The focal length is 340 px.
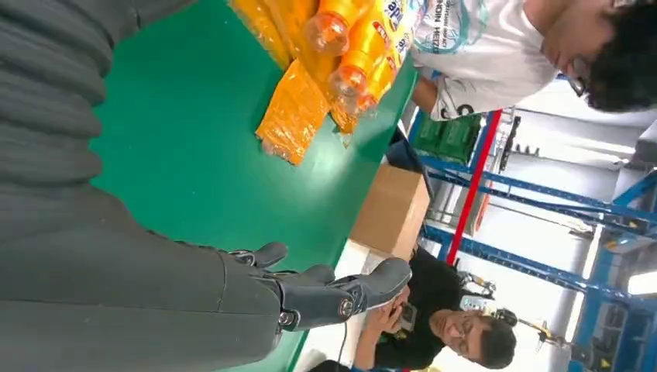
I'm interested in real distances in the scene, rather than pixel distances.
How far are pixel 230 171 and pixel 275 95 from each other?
0.401ft

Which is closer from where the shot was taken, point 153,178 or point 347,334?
point 153,178

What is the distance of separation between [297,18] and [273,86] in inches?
3.60

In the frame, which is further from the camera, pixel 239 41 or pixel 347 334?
pixel 347 334

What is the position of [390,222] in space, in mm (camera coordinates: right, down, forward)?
(155, 86, 851)

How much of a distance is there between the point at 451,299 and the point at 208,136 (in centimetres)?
139.0

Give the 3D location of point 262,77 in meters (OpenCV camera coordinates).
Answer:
(-0.088, -0.146, 0.439)

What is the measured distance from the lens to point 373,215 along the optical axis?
2.857ft

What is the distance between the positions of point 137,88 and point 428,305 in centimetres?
143.9

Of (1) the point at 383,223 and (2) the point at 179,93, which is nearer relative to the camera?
(2) the point at 179,93

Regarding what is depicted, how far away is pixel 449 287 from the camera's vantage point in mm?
1488

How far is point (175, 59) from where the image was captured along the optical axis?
0.33m

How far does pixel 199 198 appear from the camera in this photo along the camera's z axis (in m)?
0.40

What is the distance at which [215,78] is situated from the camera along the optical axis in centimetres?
37.5

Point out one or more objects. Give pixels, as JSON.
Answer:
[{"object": "bottle caps", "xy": [340, 35]}]

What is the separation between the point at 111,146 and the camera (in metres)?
0.29

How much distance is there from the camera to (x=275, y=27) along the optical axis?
1.402 ft

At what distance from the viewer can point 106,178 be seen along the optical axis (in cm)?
29.7
